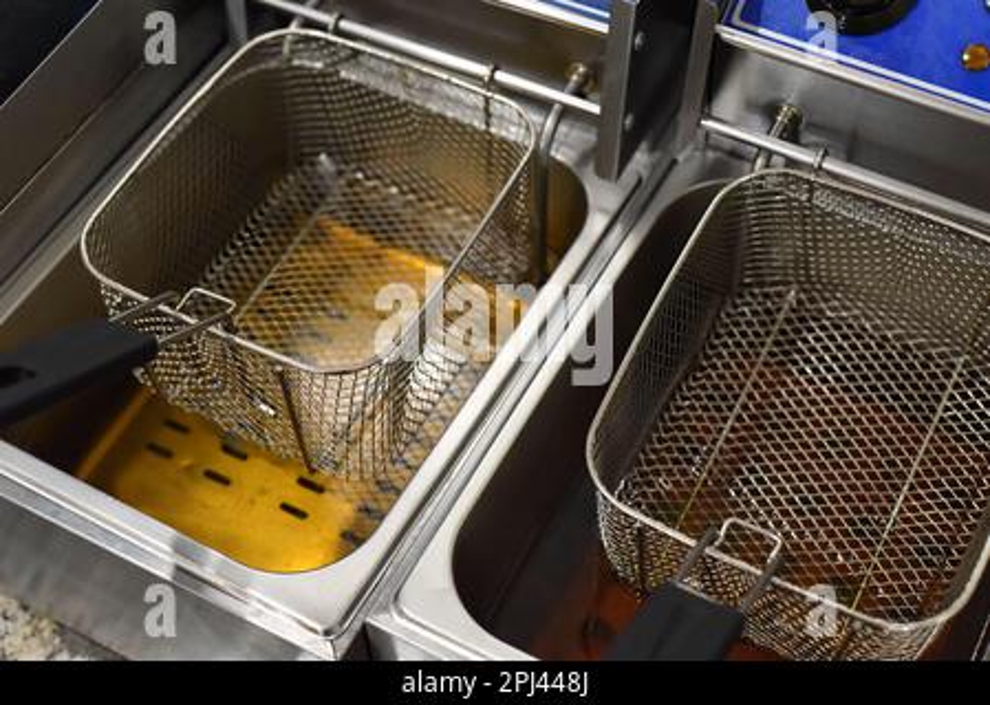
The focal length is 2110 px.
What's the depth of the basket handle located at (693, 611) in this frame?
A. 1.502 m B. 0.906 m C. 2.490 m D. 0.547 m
B
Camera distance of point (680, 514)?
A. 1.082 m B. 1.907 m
A
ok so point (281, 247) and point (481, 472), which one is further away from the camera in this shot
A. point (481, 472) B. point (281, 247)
B
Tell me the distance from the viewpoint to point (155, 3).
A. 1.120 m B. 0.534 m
A
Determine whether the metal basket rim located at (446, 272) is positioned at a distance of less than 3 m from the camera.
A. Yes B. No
A
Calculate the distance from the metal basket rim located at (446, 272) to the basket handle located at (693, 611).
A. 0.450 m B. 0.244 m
B
